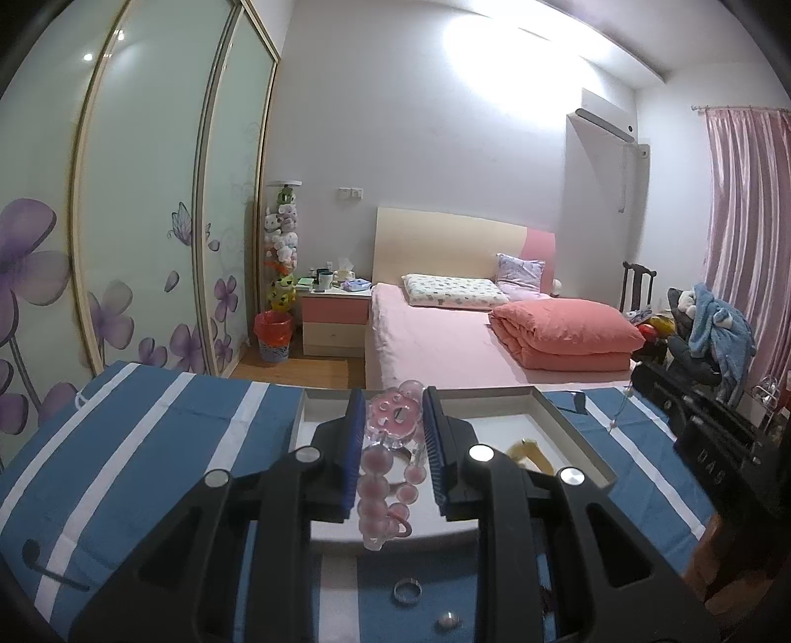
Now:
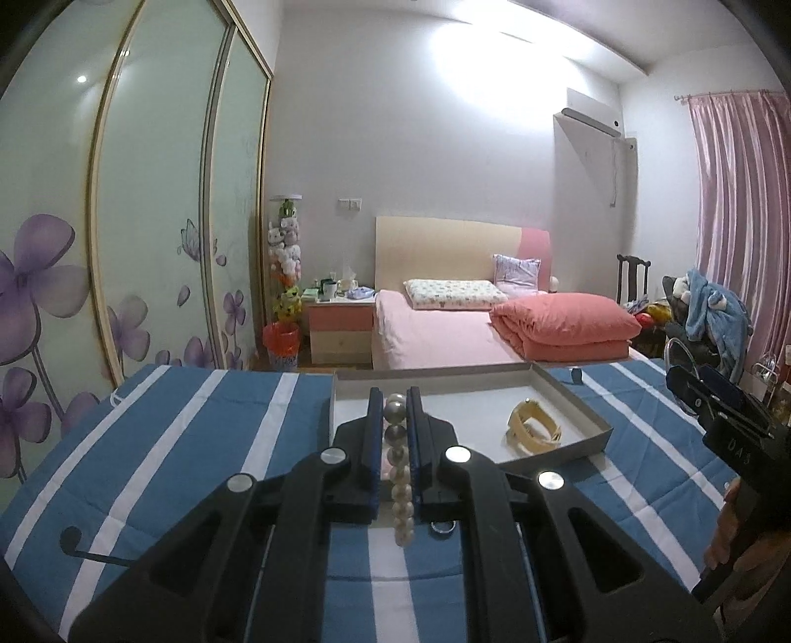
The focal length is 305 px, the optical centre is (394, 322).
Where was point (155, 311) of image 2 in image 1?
[141, 297]
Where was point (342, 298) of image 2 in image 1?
[338, 289]
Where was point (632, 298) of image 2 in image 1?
[635, 307]
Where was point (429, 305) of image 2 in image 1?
[427, 302]
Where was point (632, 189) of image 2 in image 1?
[642, 196]
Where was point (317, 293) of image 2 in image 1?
[312, 283]
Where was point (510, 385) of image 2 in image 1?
[505, 413]
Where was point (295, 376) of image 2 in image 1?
[265, 386]
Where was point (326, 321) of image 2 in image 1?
[319, 312]
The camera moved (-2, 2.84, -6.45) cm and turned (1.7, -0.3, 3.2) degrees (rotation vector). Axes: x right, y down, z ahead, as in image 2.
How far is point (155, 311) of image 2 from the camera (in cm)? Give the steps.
Same point in image 1: (141, 297)
Lens distortion: too large to triangulate
Depth by eye ≈ 89.6 cm
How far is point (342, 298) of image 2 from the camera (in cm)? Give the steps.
Same point in image 1: (338, 289)
Lens distortion: small
Without the rotation = (338, 289) rotated by (-1.7, 0.3, -3.2) degrees = (338, 301)
Parallax in x = 338 − 342 = -4 px, too small to triangulate
Depth by eye ≈ 202.1 cm
